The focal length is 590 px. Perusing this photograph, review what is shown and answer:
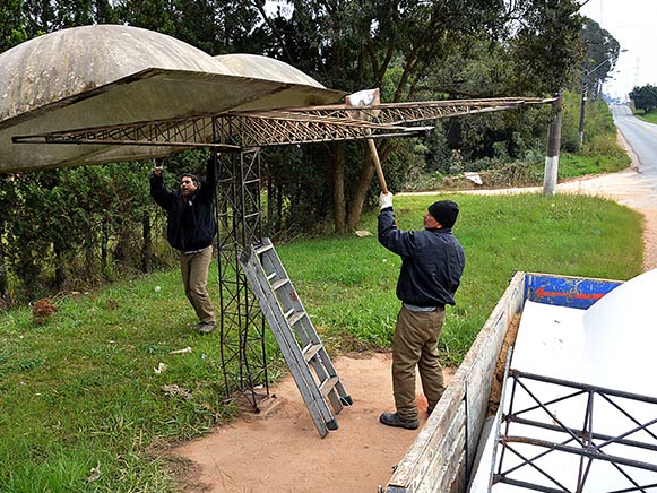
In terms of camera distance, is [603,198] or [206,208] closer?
[206,208]

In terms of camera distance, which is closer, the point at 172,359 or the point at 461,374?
the point at 461,374

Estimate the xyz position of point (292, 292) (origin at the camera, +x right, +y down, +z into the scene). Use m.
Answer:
(-0.33, 0.41, 5.31)

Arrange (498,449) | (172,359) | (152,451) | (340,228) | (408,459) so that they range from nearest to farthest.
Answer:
(408,459), (498,449), (152,451), (172,359), (340,228)

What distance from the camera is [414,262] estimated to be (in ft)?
15.3

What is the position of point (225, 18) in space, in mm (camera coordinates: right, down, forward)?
(-2168, -4783, 12276)

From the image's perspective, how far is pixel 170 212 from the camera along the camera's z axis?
6.66 m

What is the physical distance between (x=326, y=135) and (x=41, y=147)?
8.59ft

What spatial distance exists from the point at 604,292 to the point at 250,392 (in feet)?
12.5

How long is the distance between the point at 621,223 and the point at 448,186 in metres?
12.7

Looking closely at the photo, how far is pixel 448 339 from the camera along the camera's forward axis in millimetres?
6802

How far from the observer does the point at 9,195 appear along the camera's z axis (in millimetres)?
8545

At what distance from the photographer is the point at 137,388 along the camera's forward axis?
544 centimetres

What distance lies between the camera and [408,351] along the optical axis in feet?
15.7

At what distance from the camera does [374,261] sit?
11.0m

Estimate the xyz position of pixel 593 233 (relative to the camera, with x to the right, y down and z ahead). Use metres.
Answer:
(5.65, -0.28, 13.18)

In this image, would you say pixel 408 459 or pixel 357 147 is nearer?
pixel 408 459

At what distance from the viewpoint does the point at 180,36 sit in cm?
1158

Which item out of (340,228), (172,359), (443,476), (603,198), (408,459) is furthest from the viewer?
(603,198)

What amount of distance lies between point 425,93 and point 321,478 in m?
12.4

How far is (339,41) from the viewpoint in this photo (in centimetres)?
1175

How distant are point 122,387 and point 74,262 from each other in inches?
190

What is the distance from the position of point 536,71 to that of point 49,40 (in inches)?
422
